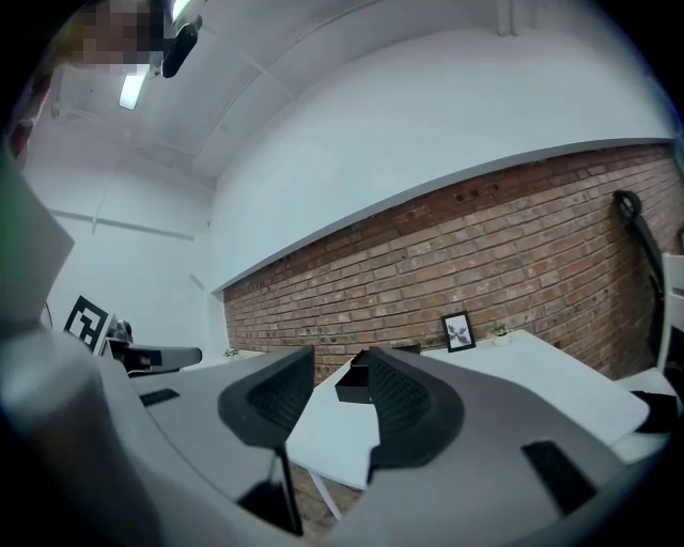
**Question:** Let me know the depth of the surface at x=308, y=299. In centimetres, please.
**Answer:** 97.9

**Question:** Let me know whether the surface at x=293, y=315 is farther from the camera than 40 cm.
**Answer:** yes

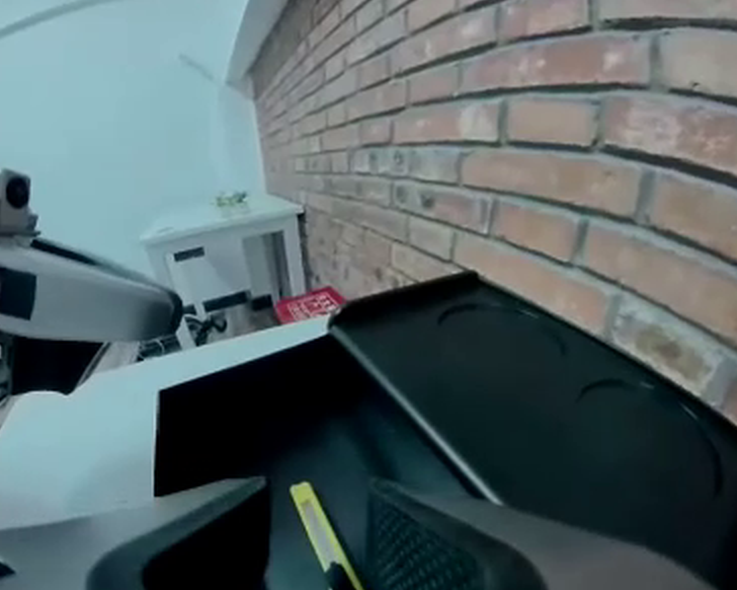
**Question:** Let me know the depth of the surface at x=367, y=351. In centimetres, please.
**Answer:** 17.1

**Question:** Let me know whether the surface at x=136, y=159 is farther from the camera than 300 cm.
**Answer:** no

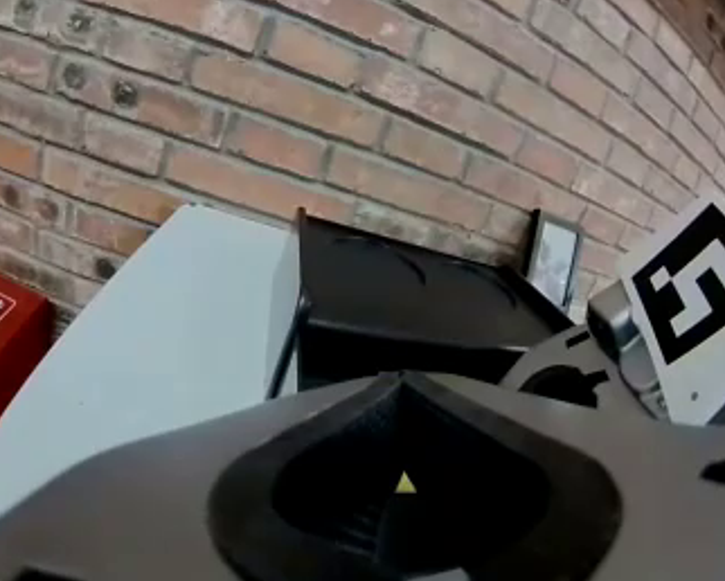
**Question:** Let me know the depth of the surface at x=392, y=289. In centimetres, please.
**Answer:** 24.7

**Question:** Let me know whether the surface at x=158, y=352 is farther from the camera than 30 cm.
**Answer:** no

